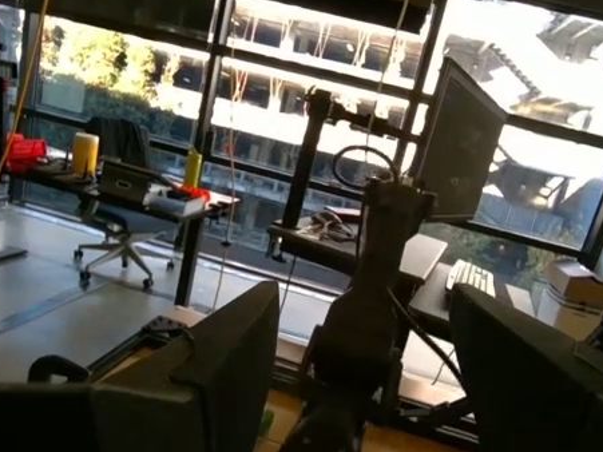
Comparing the spot at (157,312) with the spot at (86,36), the object at greater depth is the spot at (86,36).
Judging by eye, the spot at (119,123) is 10.5 ft from the camera.
The scene depth at the spot at (381,387) is 1.3 ft.
The z-distance from the camera to the spot at (528,38) is 10.3 ft.
